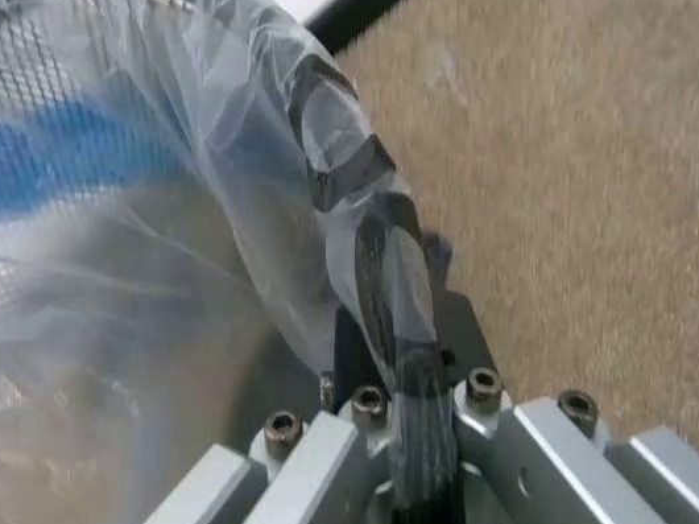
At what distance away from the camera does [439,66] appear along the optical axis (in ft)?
1.489

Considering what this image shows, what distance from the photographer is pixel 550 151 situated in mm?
396

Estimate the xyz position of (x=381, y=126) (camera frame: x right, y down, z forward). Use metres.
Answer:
(0.034, -0.108, 0.459)

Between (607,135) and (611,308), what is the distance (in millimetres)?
117

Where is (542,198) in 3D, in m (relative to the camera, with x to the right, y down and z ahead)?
(0.174, -0.043, 0.389)

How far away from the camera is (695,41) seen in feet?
1.216

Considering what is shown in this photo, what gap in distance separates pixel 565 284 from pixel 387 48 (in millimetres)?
264

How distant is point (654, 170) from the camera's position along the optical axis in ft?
1.193

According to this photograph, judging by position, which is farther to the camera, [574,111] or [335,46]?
[335,46]

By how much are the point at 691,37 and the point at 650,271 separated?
159 mm

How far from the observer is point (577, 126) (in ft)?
1.288

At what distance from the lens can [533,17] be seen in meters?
0.428

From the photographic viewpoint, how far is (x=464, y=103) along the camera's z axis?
43.4cm

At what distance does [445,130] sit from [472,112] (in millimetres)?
29

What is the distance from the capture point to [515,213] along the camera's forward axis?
0.395m

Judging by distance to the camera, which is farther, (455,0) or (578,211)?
(455,0)

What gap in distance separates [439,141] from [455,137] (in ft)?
0.051

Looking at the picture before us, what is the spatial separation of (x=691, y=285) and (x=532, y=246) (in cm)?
12.0

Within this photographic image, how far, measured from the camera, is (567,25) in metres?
0.414

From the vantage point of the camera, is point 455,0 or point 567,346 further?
point 455,0

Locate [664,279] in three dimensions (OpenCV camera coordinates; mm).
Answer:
(253, 10, 345)
